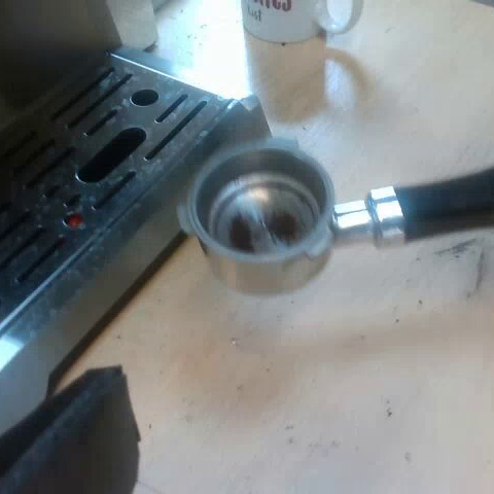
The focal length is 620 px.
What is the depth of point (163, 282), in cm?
40.4
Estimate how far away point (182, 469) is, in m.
0.33
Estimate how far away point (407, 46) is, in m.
0.58
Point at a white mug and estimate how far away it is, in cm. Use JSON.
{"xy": [279, 21], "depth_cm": 55.8}
